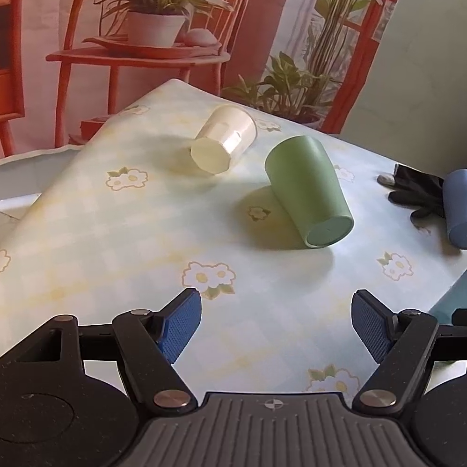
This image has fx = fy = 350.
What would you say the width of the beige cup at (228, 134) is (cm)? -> Something like 5.1 cm.
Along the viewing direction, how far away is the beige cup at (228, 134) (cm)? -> Approximately 35.7 cm.
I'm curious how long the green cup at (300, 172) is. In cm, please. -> Approximately 11.3 cm.
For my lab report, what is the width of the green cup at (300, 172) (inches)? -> About 2.4 in, judging by the image.
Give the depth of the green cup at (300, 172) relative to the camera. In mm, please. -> Maybe 332 mm.
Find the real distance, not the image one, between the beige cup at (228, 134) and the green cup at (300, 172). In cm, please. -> ~8.9 cm
